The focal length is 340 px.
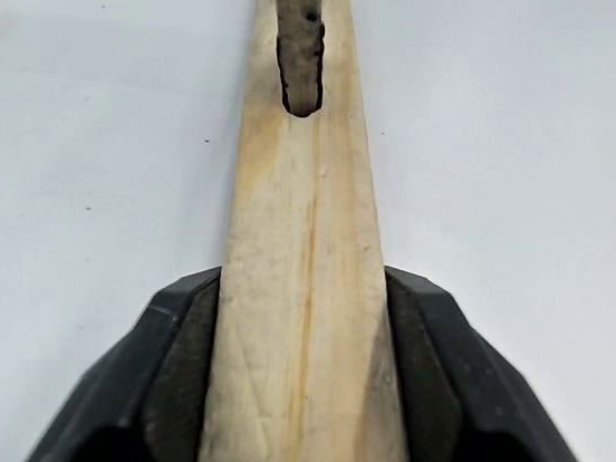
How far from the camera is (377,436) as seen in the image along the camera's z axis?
6.4cm

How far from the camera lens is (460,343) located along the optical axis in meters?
0.061

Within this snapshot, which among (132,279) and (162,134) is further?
(162,134)

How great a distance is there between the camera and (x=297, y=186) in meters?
0.093

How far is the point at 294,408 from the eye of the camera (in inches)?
2.61

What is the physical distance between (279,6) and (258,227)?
50 millimetres

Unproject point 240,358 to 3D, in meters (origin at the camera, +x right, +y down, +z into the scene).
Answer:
(-0.015, 0.028, 0.071)

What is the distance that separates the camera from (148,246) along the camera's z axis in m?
0.095

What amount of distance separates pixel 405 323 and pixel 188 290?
0.048 m

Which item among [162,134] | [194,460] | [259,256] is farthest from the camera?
[162,134]

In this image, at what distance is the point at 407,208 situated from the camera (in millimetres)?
108

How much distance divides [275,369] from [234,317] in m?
0.015

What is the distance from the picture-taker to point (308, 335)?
0.074 m

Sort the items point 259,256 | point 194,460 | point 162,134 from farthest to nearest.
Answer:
point 162,134, point 259,256, point 194,460

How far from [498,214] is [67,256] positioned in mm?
129

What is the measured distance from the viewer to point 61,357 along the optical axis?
0.253 ft

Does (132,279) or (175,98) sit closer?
(132,279)

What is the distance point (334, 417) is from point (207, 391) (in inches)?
1.07

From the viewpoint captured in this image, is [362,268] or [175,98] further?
[175,98]

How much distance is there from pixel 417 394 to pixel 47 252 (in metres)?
0.100

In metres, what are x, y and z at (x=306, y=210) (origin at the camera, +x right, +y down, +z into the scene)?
(0.000, -0.005, 0.090)

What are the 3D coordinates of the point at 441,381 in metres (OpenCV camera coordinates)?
(0.023, 0.026, 0.057)

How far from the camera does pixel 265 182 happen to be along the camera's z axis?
0.094 m
